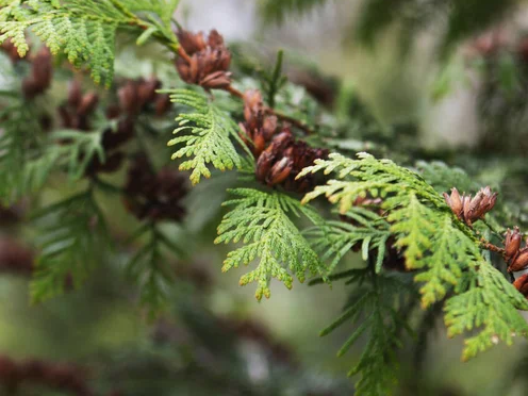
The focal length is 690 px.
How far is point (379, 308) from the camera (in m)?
0.22
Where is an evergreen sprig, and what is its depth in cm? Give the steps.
Position in the image: (432, 247)
Edge pixels: (334, 153), (515, 334)
Size in pixels = √((515 - 334)² + (334 - 153)²) = 256 px
True size ≈ 7.3 cm
Depth = focal length · true size / size in pixels = 690 · 7.3 / 256 = 19.7 cm
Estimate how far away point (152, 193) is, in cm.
27.7
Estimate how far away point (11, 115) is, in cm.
27.2
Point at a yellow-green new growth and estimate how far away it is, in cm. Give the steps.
Position in the image: (267, 238)
Edge pixels: (231, 190), (299, 281)
Size in pixels = √((299 - 231)² + (281 - 190)²) = 114 px
True size ≈ 3.5 cm
Depth = focal length · true size / size in pixels = 690 · 3.5 / 114 = 21.2 cm
